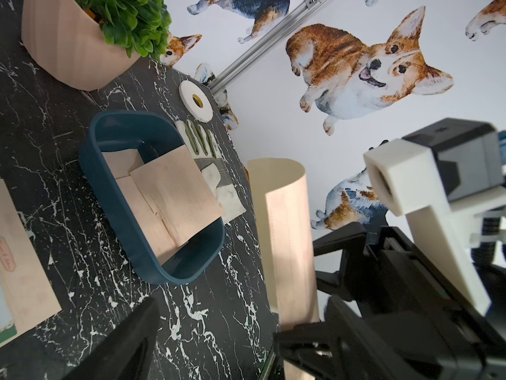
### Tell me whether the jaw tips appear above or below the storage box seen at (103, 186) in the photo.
below

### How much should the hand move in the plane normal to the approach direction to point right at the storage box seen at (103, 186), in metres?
0.170 m left; 0.028 m down

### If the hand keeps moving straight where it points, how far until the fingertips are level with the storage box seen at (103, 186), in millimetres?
about 169 mm

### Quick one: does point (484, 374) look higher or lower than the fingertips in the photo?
lower

